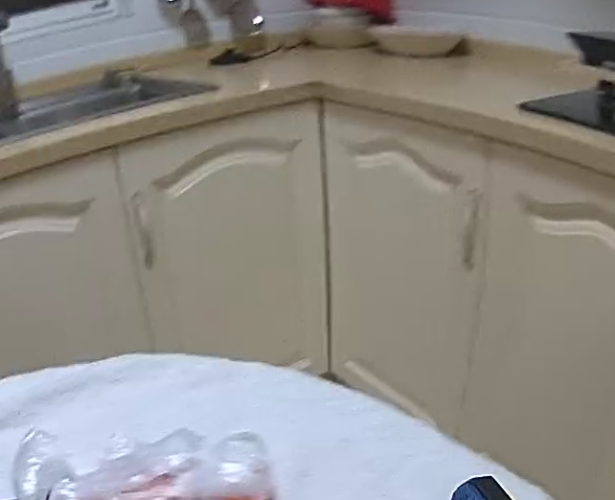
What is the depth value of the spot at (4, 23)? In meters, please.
1.086 meters.
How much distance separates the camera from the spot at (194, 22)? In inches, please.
56.8 inches.
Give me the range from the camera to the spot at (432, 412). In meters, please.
1.121 meters.
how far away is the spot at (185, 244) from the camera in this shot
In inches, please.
40.0 inches.
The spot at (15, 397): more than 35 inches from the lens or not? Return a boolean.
False
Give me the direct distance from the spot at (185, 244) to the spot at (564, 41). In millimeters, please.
946 millimeters.
